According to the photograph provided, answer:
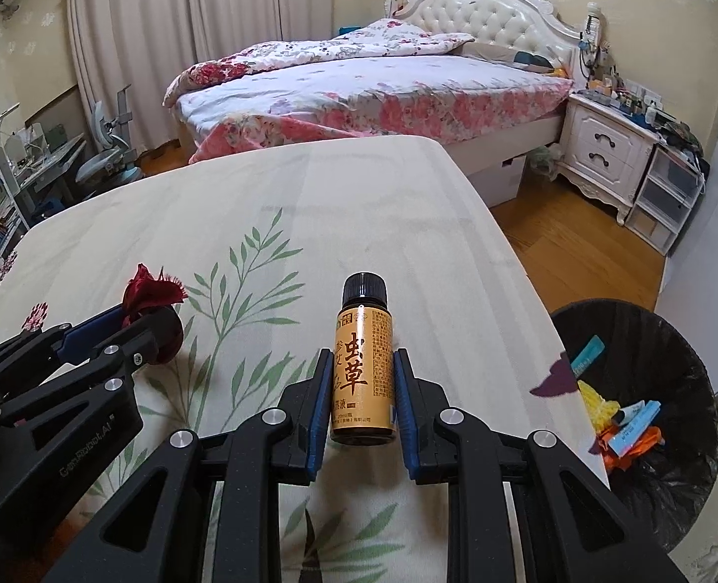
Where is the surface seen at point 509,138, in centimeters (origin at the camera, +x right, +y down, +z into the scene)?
(59.8, -60.6, 100.3)

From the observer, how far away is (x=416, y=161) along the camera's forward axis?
0.280 metres

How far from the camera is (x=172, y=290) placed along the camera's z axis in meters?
0.132

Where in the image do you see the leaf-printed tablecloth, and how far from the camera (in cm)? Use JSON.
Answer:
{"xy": [363, 202], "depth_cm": 23.5}

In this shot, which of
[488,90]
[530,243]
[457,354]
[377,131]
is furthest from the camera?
[530,243]

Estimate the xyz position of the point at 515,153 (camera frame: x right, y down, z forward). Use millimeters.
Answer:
(675, -593, 1107)

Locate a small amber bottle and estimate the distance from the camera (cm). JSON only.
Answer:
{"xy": [363, 366], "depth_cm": 10.5}

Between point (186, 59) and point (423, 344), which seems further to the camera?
point (186, 59)

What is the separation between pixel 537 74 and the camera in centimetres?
109.4

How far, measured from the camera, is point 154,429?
12.2cm

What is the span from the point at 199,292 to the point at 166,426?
0.300ft

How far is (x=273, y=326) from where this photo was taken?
164 mm

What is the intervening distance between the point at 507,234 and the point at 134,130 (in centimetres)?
287.5

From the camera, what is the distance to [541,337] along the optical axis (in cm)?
14.4

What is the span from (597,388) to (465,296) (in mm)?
231

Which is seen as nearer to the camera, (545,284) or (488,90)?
(488,90)

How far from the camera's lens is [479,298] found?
16.5 cm

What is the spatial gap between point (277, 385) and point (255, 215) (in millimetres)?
151

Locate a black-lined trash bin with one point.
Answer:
(671, 500)

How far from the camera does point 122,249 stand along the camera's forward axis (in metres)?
0.228
